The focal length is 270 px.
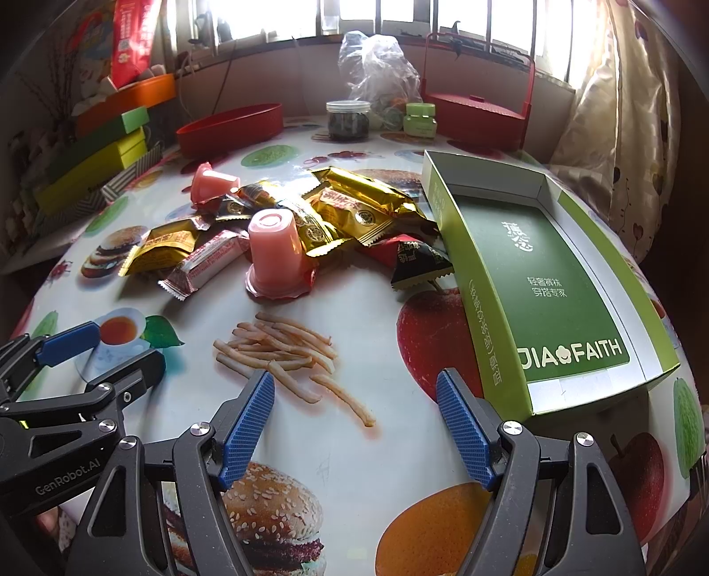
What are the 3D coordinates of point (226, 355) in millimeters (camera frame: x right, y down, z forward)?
(-68, 29, 132)

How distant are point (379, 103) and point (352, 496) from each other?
0.537 metres

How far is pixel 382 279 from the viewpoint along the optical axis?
0.167 meters

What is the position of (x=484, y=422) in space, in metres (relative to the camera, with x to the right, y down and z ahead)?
(0.042, 0.039, 0.075)

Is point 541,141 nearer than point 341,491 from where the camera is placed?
No

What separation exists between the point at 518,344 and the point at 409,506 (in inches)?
3.98

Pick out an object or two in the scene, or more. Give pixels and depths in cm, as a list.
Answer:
- open green box (545, 284): 16.0 cm
- black triangular packet (419, 262): 15.4 cm

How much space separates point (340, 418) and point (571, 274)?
8.04 inches

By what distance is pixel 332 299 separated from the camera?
157mm

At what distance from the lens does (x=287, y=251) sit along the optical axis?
14.5cm

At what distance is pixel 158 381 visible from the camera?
11.7 centimetres

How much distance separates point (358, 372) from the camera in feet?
0.416

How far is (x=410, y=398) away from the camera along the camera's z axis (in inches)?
4.62

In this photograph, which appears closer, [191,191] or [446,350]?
[446,350]

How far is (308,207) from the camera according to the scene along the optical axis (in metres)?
0.185

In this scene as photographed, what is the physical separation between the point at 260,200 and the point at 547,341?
227 millimetres

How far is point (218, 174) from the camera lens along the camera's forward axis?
0.224 m
